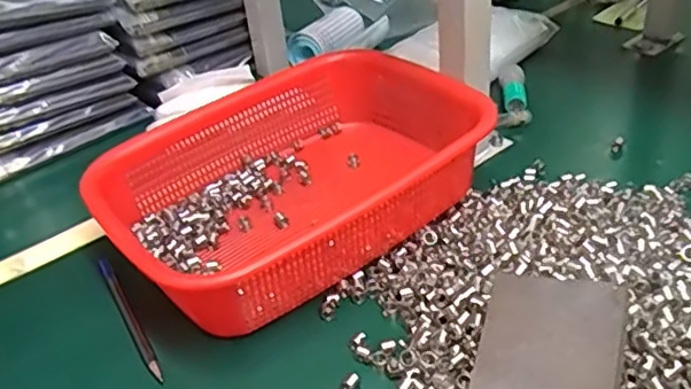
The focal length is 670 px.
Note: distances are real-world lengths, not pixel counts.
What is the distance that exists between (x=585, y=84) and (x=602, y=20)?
0.536ft

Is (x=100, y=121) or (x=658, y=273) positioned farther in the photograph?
(x=100, y=121)

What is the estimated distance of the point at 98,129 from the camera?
0.721 meters

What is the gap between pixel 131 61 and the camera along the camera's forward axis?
719 millimetres

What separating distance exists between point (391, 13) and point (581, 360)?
63.4cm

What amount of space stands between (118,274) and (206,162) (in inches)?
5.23

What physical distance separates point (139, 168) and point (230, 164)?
87 millimetres

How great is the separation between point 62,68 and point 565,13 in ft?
2.070

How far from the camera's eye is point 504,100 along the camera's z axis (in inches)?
26.07

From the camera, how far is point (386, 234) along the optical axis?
0.477 m

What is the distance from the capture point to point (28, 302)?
500 millimetres

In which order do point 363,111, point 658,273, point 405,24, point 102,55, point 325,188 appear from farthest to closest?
point 405,24, point 102,55, point 363,111, point 325,188, point 658,273

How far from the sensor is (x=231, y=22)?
0.780 meters

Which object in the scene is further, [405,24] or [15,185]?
[405,24]

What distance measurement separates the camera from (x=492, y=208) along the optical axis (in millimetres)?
508

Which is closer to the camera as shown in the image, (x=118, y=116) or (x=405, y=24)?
(x=118, y=116)

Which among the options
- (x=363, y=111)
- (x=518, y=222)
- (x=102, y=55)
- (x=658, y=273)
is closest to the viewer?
(x=658, y=273)

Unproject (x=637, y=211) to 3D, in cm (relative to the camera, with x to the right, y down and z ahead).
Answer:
(21.1, 1.3, 48.7)

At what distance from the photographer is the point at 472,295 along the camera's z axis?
0.419m

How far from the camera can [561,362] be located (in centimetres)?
33.5

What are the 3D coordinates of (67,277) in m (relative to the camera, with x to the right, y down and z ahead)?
(-0.220, 0.065, 0.518)

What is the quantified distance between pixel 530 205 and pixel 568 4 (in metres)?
0.520

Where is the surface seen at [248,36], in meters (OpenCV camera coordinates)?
(-0.117, -0.191, 0.805)
